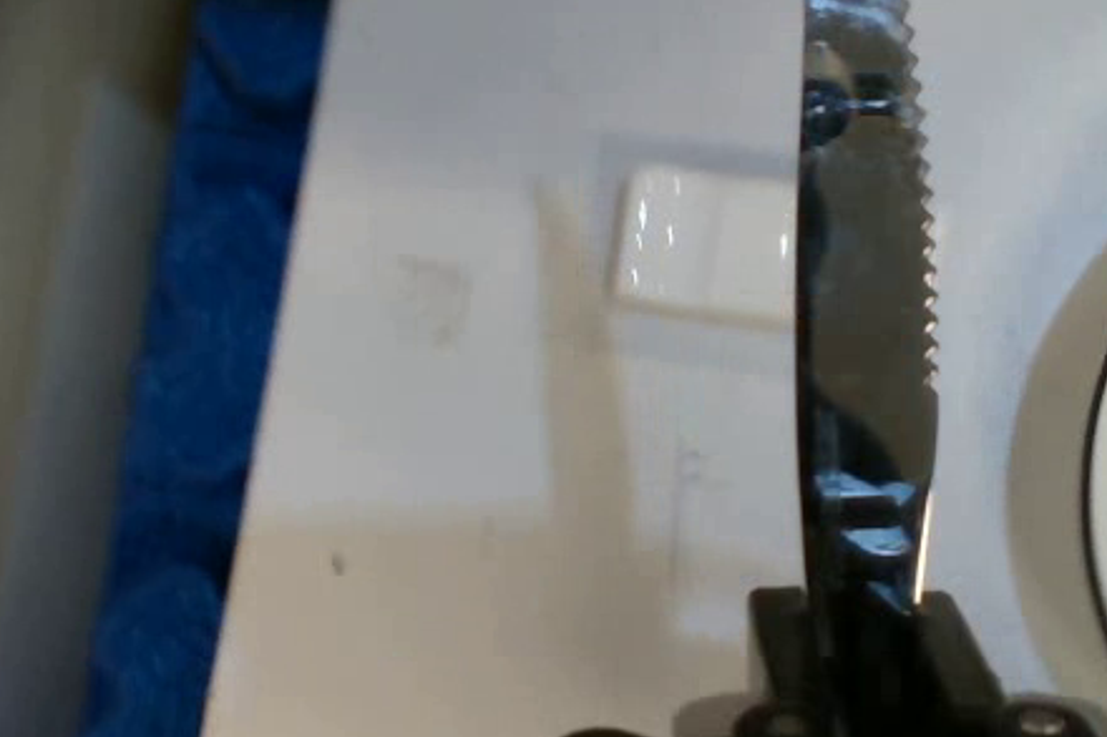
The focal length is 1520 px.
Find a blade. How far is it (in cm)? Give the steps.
Location: (866, 401)
Opposite edges: (798, 269), (929, 269)
Span in pixels = 929 - 798 = 131 px
True span ≈ 1.4 cm
Depth = focal length × true span / span in pixels = 1520 × 1.4 / 131 = 16.2 cm
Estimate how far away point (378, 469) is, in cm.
37.6
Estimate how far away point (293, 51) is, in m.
0.59
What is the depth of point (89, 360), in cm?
70.9
